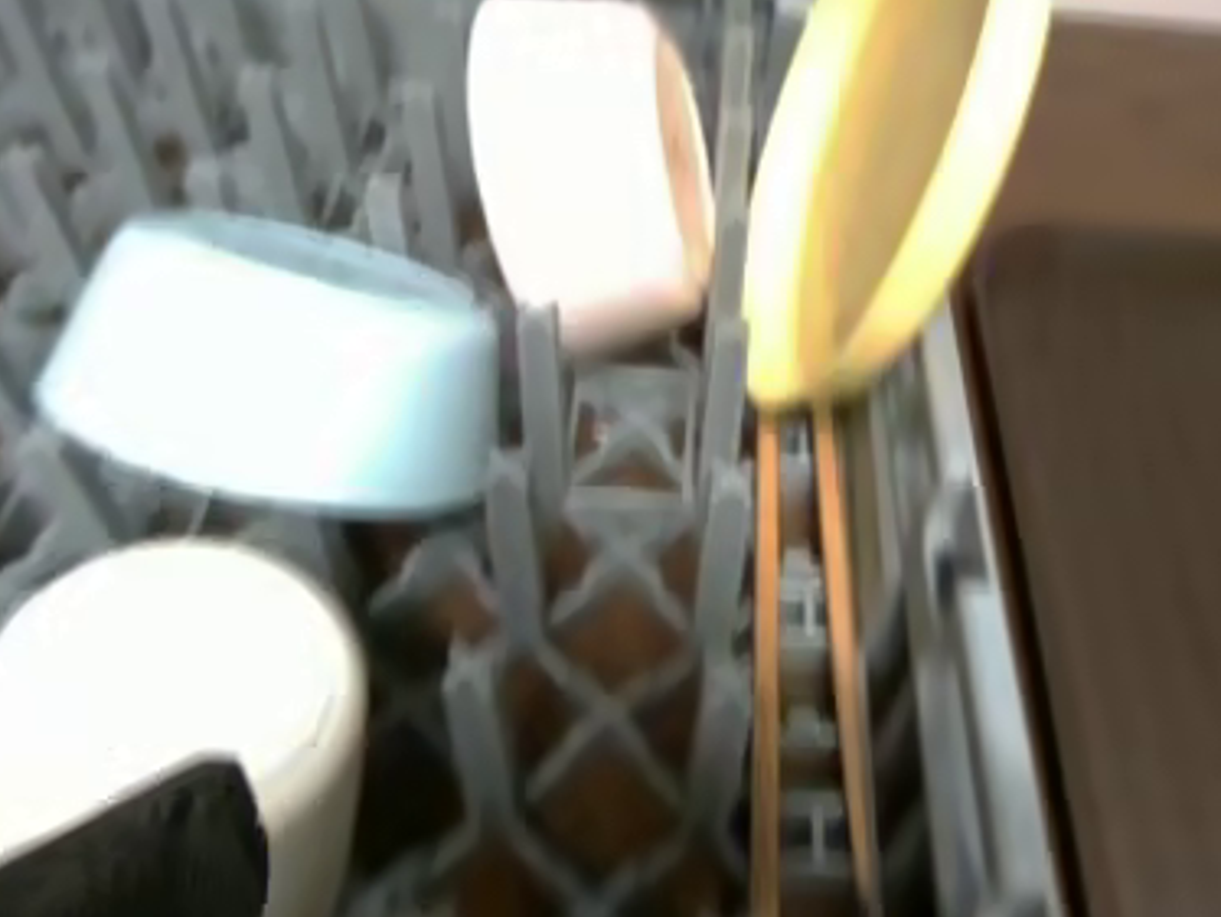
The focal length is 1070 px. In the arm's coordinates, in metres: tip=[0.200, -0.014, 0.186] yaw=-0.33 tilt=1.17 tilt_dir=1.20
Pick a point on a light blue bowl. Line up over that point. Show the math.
Light blue bowl: at (272, 354)
Spot straight below the gripper: below the image
Offset right in the image ≈ -0.099 m
Offset up in the image ≈ 0.134 m
Image right, in the arm's axes = (cos(yaw), sin(yaw)) = (cos(-0.33), sin(-0.33)) = (0.946, -0.324)
Image up, in the arm's axes = (-sin(yaw), cos(yaw)) = (0.324, 0.946)
Move = offset right × image right + offset up × image up = -0.099 × (0.946, -0.324) + 0.134 × (0.324, 0.946) = (-0.050, 0.159) m
Target = tip + move = (0.200, -0.014) + (-0.050, 0.159) = (0.150, 0.145) m
Distance to move = √((-0.050)² + 0.159²) = 0.167 m
Already lined up (within 0.02 m)? 0.167 ≥ 0.02, so no
